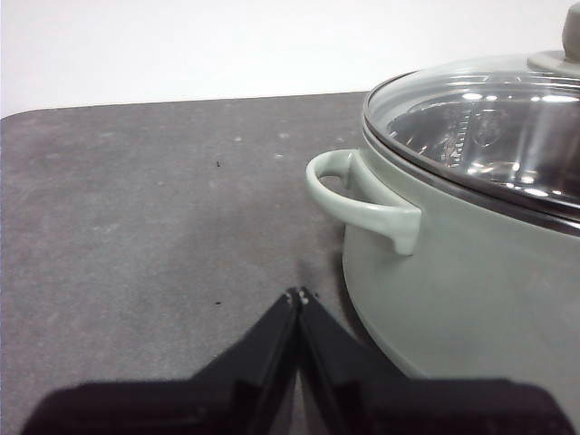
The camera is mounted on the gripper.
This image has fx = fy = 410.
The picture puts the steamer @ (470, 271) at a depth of 7 in.
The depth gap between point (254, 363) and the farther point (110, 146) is 19 in.
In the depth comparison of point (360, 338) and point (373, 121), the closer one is point (373, 121).
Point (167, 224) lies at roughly 16 in from the camera.
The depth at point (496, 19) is 30 in.
